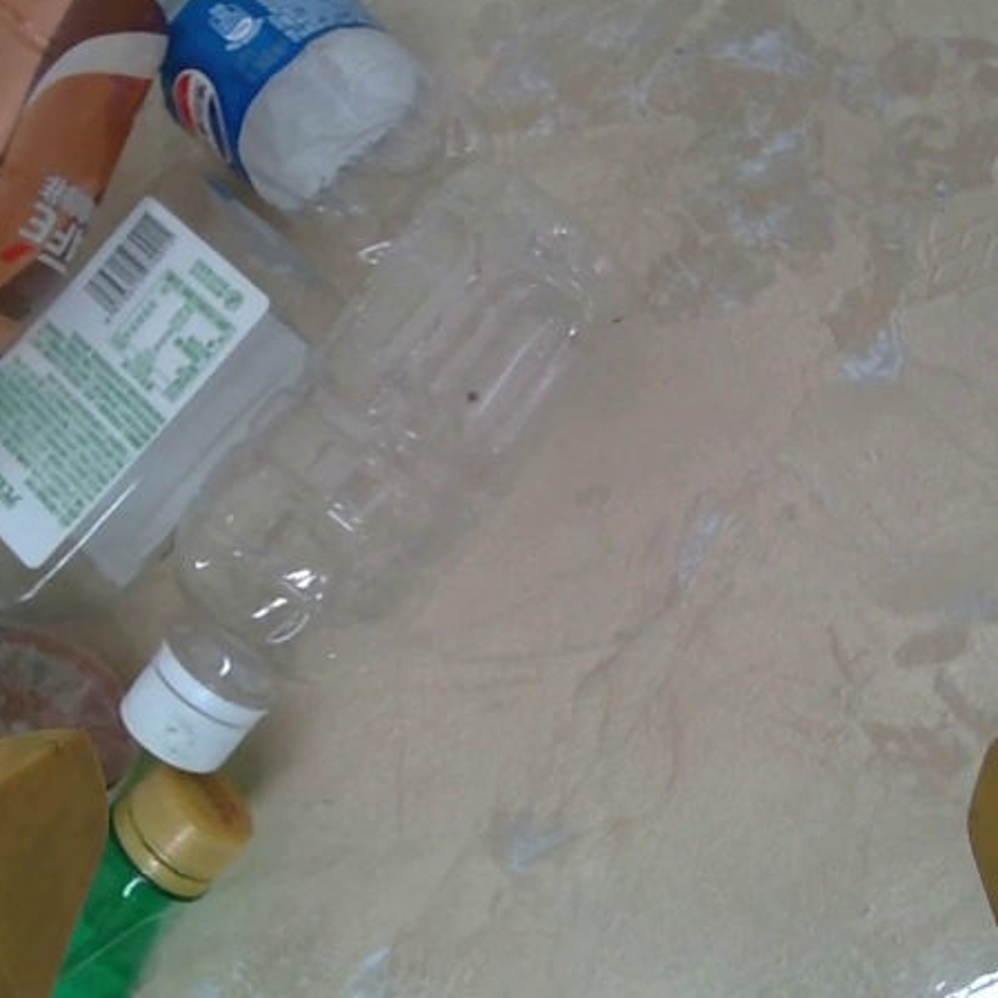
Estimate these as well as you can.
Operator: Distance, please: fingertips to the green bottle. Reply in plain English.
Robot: Close to 15.1cm.
